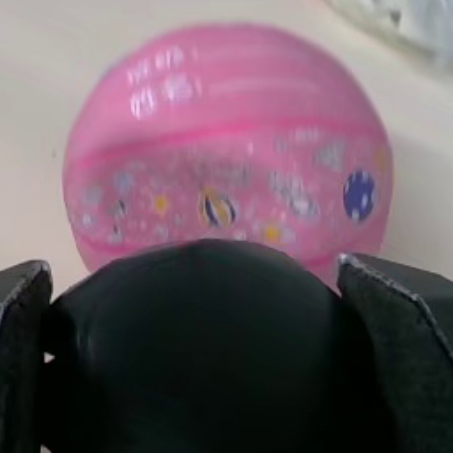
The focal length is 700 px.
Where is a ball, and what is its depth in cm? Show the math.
Pixel: (229, 131)
Edge pixels: (67, 140), (392, 160)
Apparent span = √((392 - 67)² + (160 - 140)²) = 326 px
Real span ≈ 15.6 cm
Distance from the camera = focal length · real span / apparent span = 700 · 15.6 / 326 = 33.5 cm
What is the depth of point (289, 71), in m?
0.308
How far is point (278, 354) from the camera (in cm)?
7.9
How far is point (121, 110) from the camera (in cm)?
32.7
